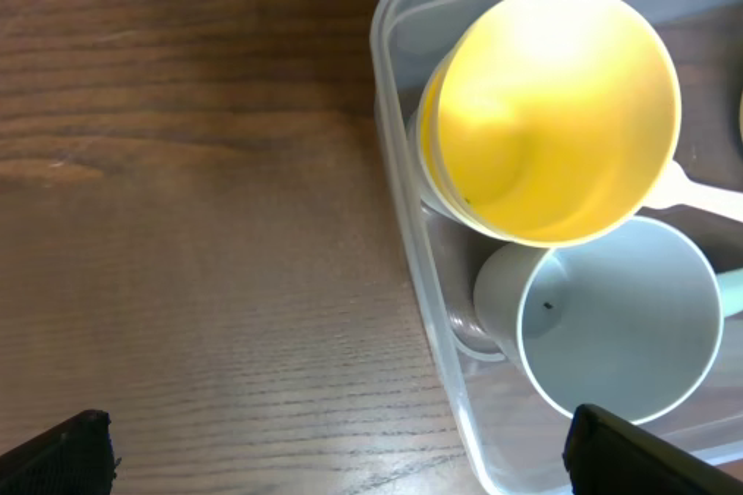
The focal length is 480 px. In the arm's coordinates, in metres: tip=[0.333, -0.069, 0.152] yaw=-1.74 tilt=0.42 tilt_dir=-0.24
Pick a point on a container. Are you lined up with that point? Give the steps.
Container: pixel (732, 423)
Where the gripper would land: (325, 317)
Error right in the image: about 0.234 m
Error up in the image: about -0.061 m
Image right, in the arm's axes = (cos(yaw), sin(yaw)) = (cos(-1.74), sin(-1.74)) = (-0.168, -0.986)
Image up, in the arm's axes = (-sin(yaw), cos(yaw)) = (0.986, -0.168)
Move = error right * image right + error up * image up = 0.234 * (-0.168, -0.986) + (-0.061) * (0.986, -0.168) = (-0.099, -0.220) m
New position = tip + move = (0.333, -0.069) + (-0.099, -0.220) = (0.234, -0.289) m
Distance to move = sqrt((-0.099)^2 + (-0.220)^2) = 0.241 m
Lined up (within 0.02 m)? 0.241 >= 0.02, so no
